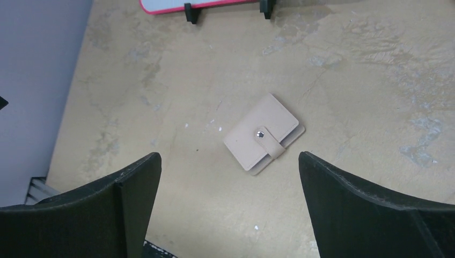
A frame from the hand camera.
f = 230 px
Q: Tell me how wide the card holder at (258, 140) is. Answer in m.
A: around 0.105 m
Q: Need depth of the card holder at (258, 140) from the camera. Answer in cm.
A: around 34.6 cm
